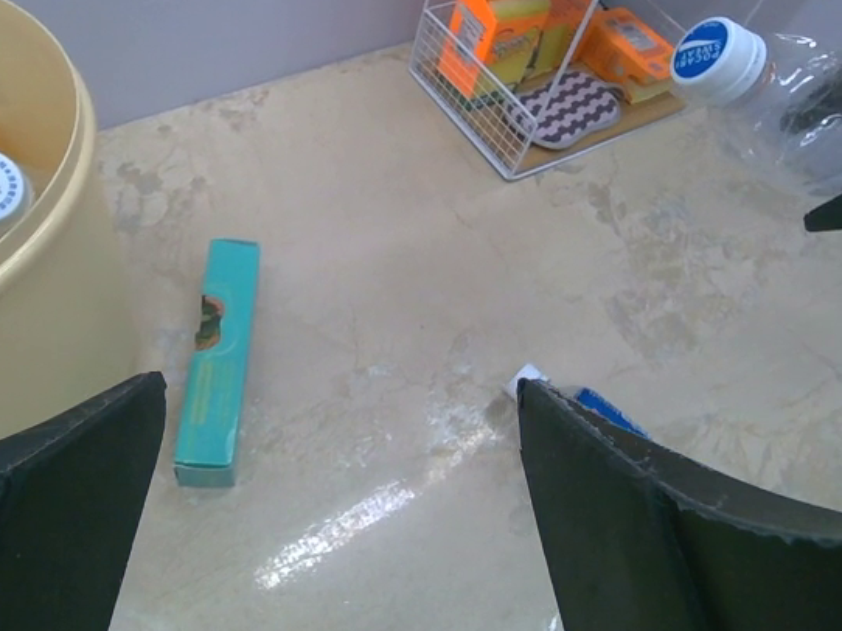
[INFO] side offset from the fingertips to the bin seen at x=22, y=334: left: 153 mm
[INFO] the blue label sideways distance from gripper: right: 147 mm
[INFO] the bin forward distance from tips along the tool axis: 90 mm
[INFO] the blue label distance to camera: 250 mm
